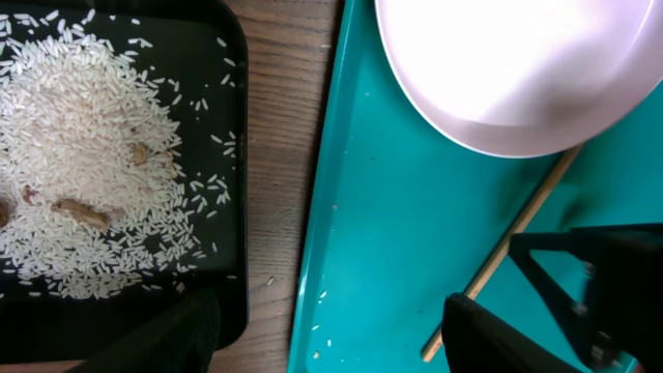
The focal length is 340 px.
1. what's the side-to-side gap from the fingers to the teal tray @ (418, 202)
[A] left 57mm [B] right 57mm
B
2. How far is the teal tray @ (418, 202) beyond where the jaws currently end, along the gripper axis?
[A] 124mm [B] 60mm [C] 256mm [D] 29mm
A
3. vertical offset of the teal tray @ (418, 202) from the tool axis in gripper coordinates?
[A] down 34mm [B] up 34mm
A
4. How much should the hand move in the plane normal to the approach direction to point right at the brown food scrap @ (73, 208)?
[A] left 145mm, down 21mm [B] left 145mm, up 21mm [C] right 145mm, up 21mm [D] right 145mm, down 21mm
A
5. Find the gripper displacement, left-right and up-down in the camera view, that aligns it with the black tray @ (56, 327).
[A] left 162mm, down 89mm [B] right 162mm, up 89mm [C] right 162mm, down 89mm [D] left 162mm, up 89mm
A
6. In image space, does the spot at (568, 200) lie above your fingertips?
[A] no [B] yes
B
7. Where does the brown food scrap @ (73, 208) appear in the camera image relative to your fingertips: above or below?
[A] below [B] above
B
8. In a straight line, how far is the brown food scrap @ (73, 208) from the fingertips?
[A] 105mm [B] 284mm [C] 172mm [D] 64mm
C
